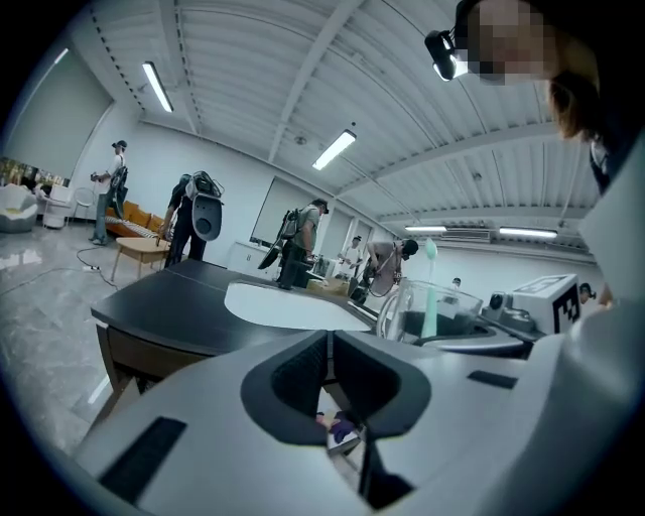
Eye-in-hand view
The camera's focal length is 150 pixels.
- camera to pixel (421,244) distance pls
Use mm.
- 4512 millimeters
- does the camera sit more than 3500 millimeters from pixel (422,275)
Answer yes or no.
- yes
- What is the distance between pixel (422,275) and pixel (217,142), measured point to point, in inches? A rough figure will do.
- 267 inches
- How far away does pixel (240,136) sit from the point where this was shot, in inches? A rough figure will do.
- 99 inches
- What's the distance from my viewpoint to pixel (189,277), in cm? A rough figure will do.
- 33 centimeters
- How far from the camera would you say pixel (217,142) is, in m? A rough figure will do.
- 2.59 meters
